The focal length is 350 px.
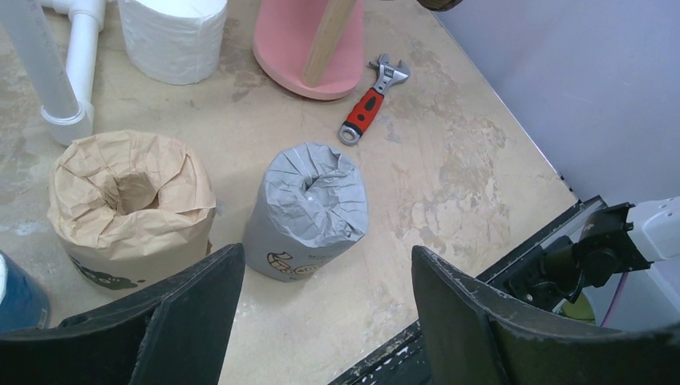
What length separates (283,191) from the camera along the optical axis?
30.2 cm

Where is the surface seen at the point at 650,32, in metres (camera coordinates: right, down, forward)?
(0.523, -0.276, 0.586)

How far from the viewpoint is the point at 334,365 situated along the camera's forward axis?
36.3 centimetres

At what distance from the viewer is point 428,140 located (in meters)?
0.596

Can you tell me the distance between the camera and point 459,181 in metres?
0.579

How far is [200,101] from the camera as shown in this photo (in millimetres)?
449

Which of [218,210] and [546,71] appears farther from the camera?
[546,71]

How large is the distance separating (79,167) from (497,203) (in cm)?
57.1

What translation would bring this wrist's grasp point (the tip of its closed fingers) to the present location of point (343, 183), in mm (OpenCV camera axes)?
(6, -35, 185)

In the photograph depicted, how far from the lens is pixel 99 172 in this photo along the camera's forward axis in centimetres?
24.4

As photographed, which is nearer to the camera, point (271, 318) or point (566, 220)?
point (271, 318)

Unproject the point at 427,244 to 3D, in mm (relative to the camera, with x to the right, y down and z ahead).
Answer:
(116, 71, 488)

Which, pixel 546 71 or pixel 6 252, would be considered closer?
pixel 6 252

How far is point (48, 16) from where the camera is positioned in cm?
41.7

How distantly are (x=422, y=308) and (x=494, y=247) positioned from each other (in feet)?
1.513

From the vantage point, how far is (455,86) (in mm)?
718

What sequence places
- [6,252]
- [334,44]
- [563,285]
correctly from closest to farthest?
[6,252], [334,44], [563,285]

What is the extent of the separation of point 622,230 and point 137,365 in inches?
20.47

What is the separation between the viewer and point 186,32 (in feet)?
1.265

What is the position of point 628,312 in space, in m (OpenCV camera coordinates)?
(0.511, 0.213, 0.616)

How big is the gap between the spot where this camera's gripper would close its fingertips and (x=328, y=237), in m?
0.142

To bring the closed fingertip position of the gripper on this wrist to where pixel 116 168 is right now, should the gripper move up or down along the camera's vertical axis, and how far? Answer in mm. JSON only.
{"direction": "up", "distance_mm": 44}

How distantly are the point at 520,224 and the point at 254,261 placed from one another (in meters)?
0.459

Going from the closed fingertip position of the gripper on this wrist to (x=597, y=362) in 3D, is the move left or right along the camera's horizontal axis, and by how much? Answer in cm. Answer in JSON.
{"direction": "right", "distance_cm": 4.1}

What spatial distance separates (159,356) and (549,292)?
1.872 ft

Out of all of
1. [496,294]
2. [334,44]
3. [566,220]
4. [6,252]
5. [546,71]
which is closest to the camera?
[496,294]

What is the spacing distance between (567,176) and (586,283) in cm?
35.9
